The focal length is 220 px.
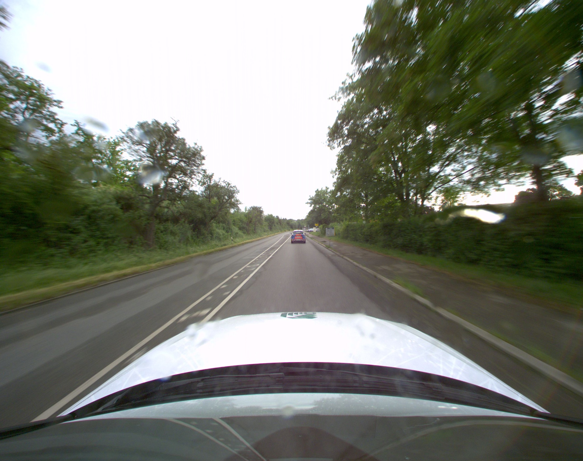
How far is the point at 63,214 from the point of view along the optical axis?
10.5 metres

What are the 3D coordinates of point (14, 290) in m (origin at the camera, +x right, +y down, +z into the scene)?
(-8.06, 1.74, 6.26)

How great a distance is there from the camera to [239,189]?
2680 cm

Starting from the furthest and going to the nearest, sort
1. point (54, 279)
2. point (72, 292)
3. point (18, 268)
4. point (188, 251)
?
point (188, 251) → point (18, 268) → point (54, 279) → point (72, 292)

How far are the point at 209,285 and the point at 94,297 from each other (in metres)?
2.79

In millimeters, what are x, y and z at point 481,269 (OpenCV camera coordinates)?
(5658, 1196, 6625)

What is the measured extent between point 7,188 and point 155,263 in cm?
584

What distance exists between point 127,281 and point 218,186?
18835 mm

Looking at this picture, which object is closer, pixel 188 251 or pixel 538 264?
pixel 538 264

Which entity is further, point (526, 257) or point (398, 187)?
point (398, 187)

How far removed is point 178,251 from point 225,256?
12.9ft

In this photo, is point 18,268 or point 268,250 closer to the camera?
point 18,268

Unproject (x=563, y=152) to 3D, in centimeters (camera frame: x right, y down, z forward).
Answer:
(825, -232, 673)

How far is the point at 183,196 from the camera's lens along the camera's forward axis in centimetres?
2007

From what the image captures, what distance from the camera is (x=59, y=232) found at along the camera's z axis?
33.7 ft

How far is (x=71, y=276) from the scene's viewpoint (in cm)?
793

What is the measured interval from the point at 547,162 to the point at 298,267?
9.61 meters

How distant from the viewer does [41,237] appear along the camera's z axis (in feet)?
31.3

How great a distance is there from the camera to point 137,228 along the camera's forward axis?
50.3 feet

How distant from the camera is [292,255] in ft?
42.6

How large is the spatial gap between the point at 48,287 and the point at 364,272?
9.60m

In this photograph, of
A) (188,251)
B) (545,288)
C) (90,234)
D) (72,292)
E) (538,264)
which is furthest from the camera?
(188,251)

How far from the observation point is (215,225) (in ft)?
109
